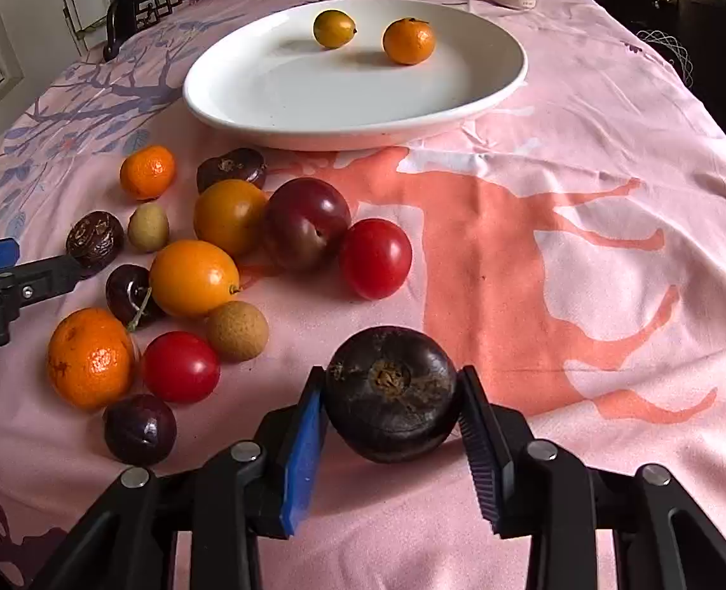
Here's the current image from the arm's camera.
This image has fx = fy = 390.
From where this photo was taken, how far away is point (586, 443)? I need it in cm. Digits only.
11.3
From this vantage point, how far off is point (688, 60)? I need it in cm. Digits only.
74.0
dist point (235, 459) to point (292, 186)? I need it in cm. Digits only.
11.7
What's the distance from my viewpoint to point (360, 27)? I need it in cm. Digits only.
31.0
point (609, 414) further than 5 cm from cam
yep
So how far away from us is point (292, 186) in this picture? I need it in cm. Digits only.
16.0
